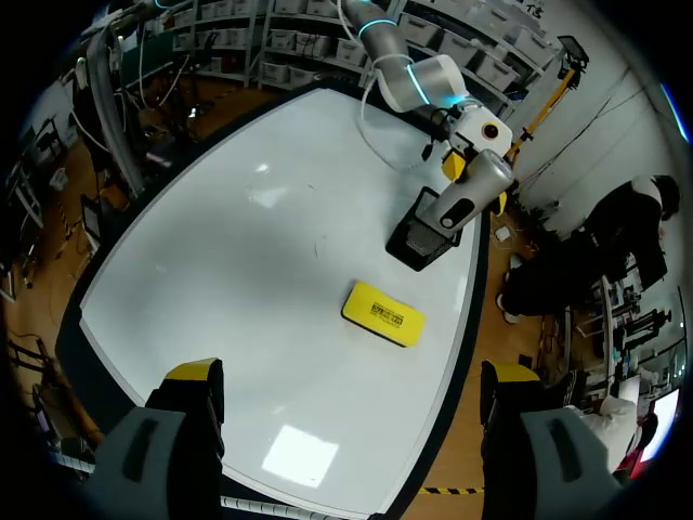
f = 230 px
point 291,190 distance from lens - 36.6 cm.
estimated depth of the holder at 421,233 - 29.6 cm.
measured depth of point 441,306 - 34.8 cm.
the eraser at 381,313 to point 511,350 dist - 160.8 cm.
